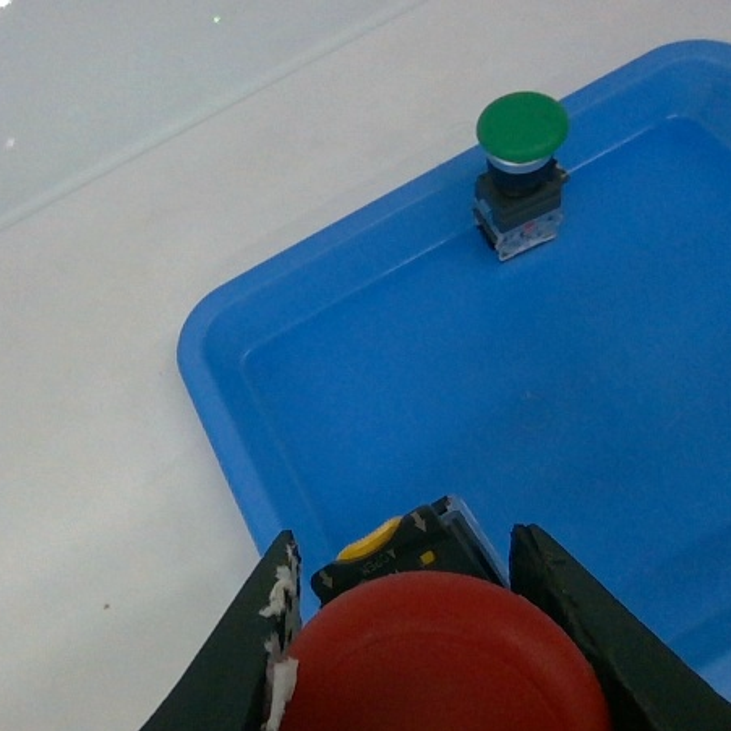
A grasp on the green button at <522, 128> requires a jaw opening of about thirty-eight millimetres.
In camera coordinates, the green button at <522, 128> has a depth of two hundred seventy-nine millimetres.
